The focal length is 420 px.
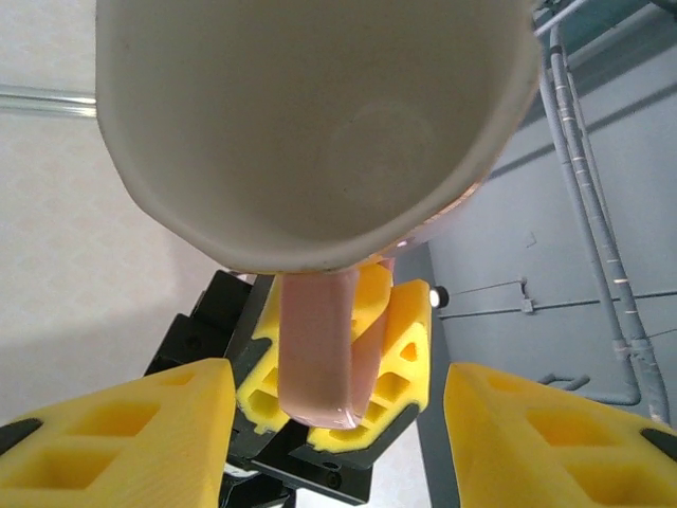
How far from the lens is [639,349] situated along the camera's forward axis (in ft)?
5.352

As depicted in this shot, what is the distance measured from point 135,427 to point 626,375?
6.731ft

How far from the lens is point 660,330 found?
5.668ft

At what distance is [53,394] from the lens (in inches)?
25.17

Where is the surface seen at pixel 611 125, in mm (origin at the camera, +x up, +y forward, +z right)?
(578, 1868, 1253)

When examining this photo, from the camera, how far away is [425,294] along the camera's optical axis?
12.2cm

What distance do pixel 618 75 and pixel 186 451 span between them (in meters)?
2.335

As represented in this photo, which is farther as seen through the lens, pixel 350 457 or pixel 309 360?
pixel 350 457

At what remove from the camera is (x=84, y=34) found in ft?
1.922

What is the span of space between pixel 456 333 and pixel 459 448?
288.0 cm

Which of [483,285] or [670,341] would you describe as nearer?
[670,341]

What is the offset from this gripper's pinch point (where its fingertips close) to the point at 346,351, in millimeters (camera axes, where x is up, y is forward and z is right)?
(9, -8, 1)

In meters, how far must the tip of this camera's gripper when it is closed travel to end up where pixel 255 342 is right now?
0.034

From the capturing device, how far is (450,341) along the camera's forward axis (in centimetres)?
286.6

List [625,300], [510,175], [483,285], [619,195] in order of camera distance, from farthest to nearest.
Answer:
1. [483,285]
2. [510,175]
3. [619,195]
4. [625,300]

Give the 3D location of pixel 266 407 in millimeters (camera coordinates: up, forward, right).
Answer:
(-49, 130, -22)

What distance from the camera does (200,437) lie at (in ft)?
0.243

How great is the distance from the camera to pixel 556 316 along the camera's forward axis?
2.138 metres

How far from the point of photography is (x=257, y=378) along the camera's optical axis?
121 mm

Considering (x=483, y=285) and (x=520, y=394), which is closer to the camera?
(x=520, y=394)

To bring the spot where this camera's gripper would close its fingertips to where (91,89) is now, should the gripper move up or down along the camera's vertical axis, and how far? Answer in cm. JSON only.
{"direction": "up", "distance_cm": 31.3}

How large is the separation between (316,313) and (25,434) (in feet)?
0.171

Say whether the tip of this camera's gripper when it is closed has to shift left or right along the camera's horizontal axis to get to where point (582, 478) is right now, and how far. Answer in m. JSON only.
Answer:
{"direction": "right", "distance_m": 0.034}

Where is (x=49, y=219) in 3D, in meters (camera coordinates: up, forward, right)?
(0.054, 0.684, -0.480)

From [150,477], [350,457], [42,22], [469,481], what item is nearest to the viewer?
[150,477]

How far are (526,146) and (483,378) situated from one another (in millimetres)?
2449

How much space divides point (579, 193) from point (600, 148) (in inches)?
12.17
